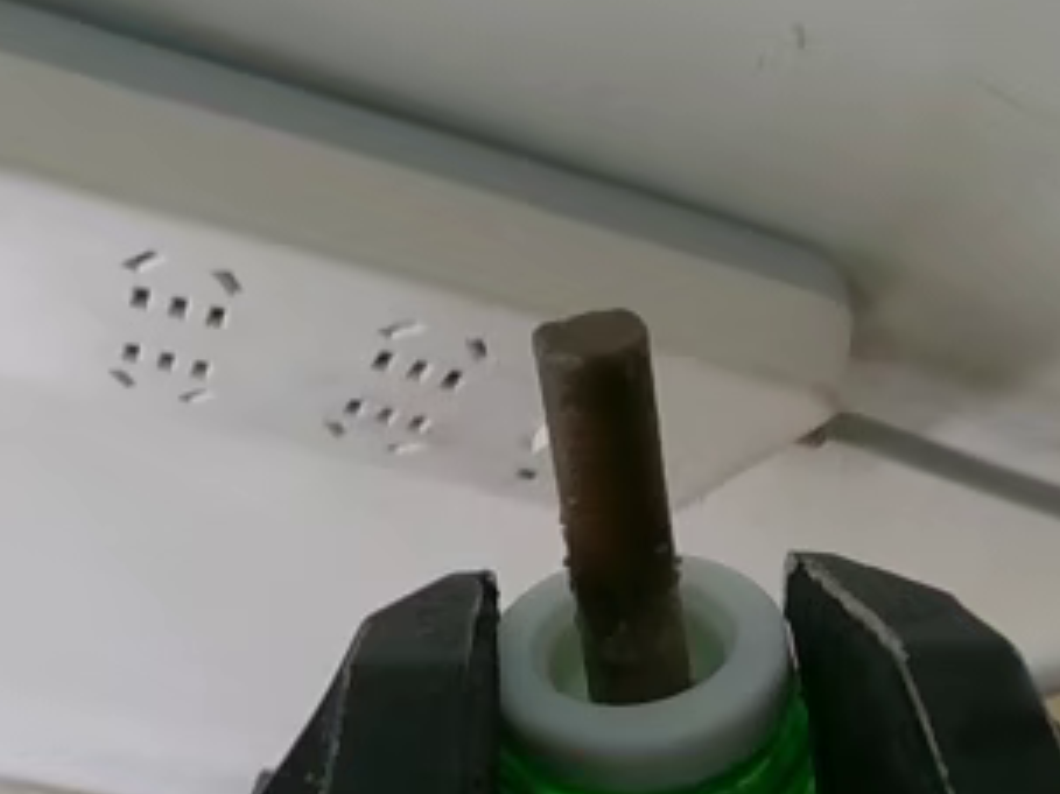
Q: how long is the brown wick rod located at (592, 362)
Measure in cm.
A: I'd put the brown wick rod located at (592, 362) at 2.6 centimetres.
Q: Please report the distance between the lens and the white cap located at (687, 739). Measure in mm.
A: It's 86 millimetres away.
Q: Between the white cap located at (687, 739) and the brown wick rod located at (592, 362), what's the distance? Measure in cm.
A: Looks like 2.4 centimetres.
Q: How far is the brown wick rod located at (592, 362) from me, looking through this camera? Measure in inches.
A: Roughly 3.3 inches from the viewpoint.
